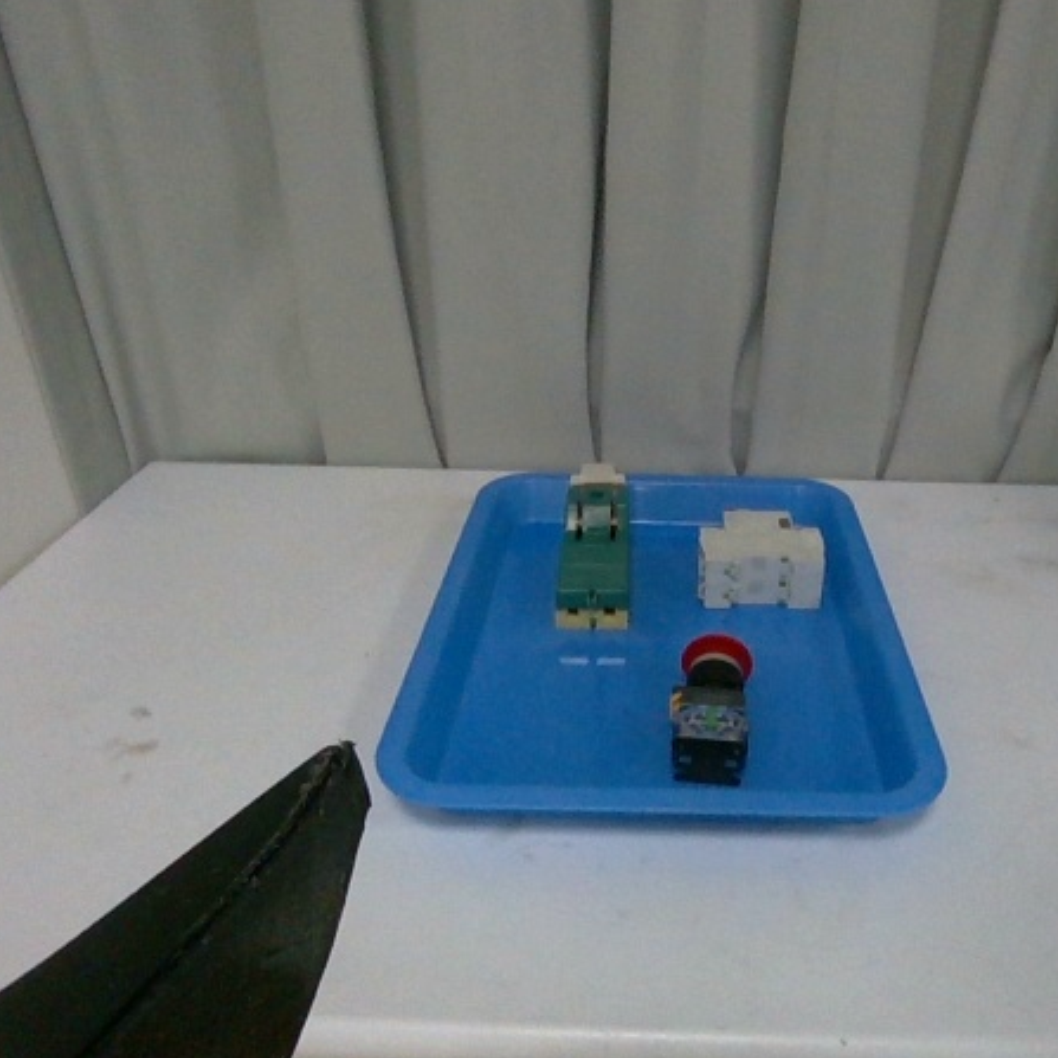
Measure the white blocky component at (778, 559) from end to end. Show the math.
True span ≈ 7.6 cm
Edge pixels: (699, 559), (824, 559)
Span in the image = 824 - 699 = 125 px
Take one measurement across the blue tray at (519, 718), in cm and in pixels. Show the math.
True span ≈ 26.0 cm
Edge pixels: (420, 641), (905, 651)
Span in the image = √((905 - 420)² + (651 - 641)²) = 485 px
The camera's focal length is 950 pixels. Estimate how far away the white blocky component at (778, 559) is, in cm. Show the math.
Distance from the camera = focal length · true span / span in the image = 950 · 7.6 / 125 = 57.8 cm
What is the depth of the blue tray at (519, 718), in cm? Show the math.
Distance from the camera = focal length · true span / span in the image = 950 · 26.0 / 485 = 50.9 cm
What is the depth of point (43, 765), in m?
0.470
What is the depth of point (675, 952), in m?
0.382
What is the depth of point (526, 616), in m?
0.581
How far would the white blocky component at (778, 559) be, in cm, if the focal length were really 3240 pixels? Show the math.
Distance from the camera = focal length · true span / span in the image = 3240 · 7.6 / 125 = 197.0 cm
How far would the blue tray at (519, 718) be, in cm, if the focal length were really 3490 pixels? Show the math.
Distance from the camera = focal length · true span / span in the image = 3490 · 26.0 / 485 = 187.1 cm
